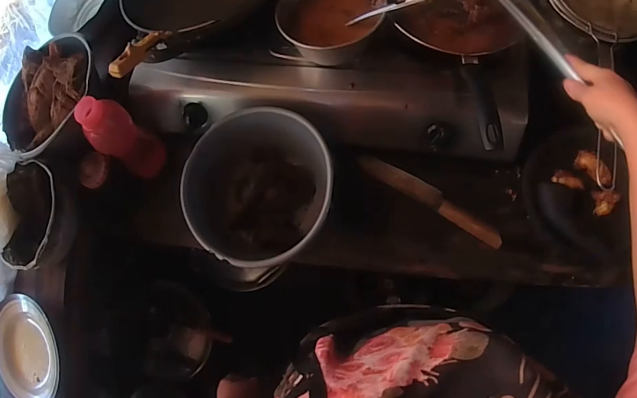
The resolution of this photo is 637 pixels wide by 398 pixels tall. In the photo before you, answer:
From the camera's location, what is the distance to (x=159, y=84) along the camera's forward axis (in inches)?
27.53

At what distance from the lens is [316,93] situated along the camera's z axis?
2.240 ft

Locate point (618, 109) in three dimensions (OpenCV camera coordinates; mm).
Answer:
(287, -91, 329)

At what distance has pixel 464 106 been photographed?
629 millimetres

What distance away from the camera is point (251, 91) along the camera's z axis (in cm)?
69.2

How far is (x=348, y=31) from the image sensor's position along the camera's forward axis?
62.4 centimetres

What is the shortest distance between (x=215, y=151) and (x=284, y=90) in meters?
0.151

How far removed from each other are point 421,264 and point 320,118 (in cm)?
29.1

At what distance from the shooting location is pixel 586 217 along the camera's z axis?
591 millimetres

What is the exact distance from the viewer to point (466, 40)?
0.601 m

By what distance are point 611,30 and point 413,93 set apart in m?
0.360

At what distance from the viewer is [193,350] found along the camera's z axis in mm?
1225

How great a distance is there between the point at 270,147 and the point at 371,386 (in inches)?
20.18

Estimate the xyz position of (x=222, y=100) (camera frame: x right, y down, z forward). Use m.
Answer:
(-0.168, -0.163, 0.693)

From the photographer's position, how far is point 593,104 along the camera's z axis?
36.3cm

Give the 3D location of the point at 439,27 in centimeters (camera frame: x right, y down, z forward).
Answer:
(18.4, -27.8, 62.2)
